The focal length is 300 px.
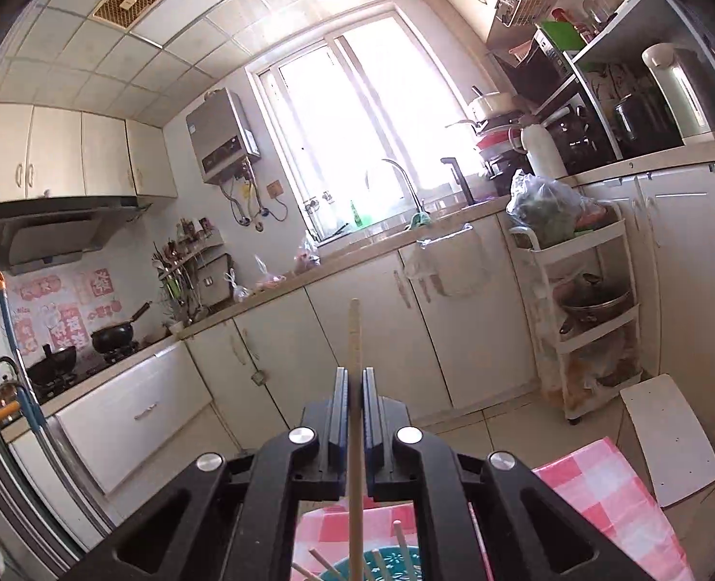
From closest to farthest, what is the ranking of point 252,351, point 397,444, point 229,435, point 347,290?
point 397,444 → point 347,290 → point 252,351 → point 229,435

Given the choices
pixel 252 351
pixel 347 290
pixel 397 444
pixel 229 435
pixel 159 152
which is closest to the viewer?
pixel 397 444

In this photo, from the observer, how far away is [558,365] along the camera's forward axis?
78.1 centimetres

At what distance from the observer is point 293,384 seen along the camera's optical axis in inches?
46.83

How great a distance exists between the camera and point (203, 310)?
1.550 m

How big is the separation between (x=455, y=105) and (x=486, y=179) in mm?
489

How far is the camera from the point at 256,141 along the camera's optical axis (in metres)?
1.563

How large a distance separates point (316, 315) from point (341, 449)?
1.051m

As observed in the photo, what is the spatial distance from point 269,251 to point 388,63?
55.00 inches

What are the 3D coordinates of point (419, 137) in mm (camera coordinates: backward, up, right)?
(-1492, 870, 348)

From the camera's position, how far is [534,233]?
693 mm

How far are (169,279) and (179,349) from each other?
0.692m

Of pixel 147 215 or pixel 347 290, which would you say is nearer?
pixel 347 290

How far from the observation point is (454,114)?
1.420 m

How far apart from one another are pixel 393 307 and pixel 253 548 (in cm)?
102.4

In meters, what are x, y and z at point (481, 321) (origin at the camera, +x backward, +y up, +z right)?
(-0.988, -0.105, 0.440)

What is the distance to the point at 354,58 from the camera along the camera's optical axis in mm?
1459

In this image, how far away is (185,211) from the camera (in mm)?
1709

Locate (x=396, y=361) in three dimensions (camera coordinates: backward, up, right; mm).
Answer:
(-1086, -264, 148)

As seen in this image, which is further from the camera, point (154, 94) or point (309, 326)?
point (154, 94)

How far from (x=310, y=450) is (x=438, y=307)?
3.225 ft

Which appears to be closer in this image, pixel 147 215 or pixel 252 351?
pixel 252 351

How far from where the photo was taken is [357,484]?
0.336 ft
